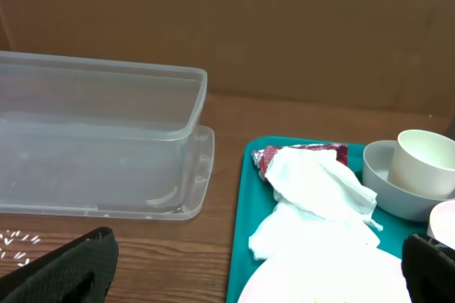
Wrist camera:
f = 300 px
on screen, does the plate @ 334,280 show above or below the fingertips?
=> Below
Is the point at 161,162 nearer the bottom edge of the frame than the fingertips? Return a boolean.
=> False
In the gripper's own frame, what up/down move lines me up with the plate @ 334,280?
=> Down by 156 mm
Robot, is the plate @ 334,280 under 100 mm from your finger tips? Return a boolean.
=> False
